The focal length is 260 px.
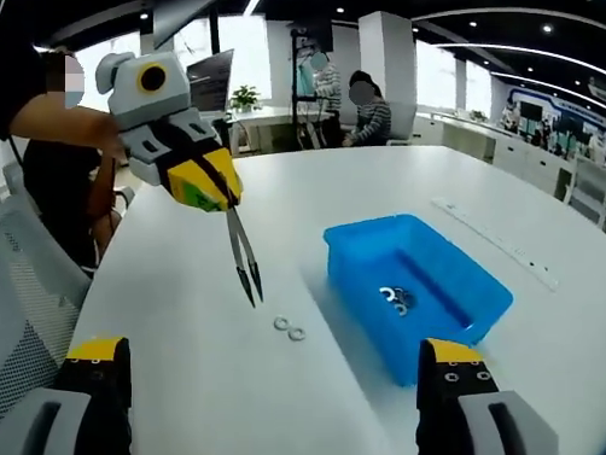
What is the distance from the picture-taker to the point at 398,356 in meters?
0.159

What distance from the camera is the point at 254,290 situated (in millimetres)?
255

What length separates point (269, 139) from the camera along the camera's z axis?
2.783m

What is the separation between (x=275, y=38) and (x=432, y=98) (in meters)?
3.374

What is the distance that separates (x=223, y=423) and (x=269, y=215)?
312 millimetres

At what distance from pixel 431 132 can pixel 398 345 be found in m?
3.268

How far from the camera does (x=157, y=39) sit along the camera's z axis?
743mm

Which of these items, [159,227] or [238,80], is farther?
[238,80]

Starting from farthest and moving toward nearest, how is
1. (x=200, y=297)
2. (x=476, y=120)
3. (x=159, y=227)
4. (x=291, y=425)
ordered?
(x=476, y=120) > (x=159, y=227) > (x=200, y=297) > (x=291, y=425)

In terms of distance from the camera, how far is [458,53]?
13.548 feet

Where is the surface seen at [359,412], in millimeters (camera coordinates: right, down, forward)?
(43, 130, 143)

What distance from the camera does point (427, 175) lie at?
595mm

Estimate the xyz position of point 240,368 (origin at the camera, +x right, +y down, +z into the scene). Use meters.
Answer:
(-0.047, 0.112, 0.174)

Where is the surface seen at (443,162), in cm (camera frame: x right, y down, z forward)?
(47.3, -21.4, 73.8)

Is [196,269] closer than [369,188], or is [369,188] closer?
[196,269]

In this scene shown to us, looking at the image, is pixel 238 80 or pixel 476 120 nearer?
pixel 238 80

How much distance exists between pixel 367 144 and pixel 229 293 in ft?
6.800

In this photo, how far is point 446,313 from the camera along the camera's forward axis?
21.7 cm

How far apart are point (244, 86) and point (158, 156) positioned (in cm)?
326.0

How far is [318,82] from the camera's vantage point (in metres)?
1.843

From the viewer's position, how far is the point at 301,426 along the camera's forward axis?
134 millimetres

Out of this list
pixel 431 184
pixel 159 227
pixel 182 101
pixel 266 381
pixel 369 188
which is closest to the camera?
pixel 266 381

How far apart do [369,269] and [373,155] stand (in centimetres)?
56.8
